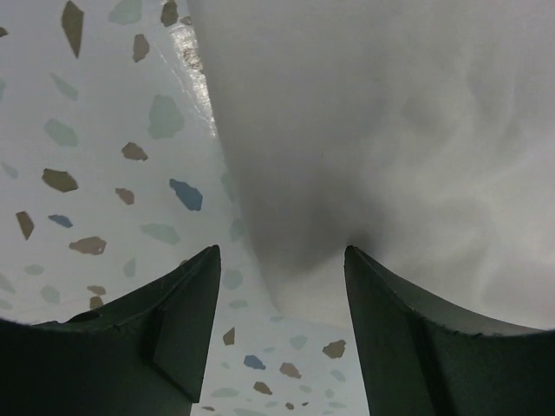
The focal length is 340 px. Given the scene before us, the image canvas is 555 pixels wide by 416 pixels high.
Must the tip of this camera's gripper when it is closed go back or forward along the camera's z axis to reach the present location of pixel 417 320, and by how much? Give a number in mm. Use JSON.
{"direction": "back", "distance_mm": 78}

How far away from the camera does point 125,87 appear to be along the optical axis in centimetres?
13.6

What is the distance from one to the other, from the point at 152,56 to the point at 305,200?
8.8cm

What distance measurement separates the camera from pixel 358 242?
175 millimetres

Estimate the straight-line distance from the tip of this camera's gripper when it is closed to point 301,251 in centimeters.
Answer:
3.2

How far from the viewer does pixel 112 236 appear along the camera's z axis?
0.582 feet

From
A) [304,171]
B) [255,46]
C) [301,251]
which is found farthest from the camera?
[301,251]

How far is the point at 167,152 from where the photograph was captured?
151 millimetres

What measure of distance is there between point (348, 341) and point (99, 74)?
199mm

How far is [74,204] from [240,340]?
5.00 inches

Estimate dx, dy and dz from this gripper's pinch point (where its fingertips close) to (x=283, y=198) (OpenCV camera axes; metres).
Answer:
(0.001, -0.025, 0.013)

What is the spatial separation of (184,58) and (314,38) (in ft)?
0.163

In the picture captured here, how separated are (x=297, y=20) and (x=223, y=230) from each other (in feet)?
0.330

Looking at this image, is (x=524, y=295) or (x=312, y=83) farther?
(x=524, y=295)

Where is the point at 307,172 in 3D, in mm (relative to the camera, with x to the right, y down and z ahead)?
(10, -18, 155)

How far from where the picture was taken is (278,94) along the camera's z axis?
5.35 inches

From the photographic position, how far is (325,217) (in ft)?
0.549

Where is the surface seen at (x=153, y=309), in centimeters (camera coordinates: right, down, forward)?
(-3.1, 2.3, 7.9)

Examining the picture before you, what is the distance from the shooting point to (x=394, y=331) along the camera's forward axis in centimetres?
8.3

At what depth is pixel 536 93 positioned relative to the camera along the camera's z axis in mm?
133

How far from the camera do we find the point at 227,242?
17.8cm

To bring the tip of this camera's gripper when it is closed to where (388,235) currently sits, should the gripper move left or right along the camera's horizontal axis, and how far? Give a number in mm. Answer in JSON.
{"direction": "right", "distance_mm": 54}

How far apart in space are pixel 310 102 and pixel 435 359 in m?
0.106

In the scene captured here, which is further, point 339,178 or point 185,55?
point 339,178

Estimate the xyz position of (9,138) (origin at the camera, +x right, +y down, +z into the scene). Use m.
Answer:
(-0.121, -0.033, 0.149)

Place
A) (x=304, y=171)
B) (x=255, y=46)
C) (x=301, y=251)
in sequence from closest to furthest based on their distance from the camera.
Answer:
(x=255, y=46), (x=304, y=171), (x=301, y=251)
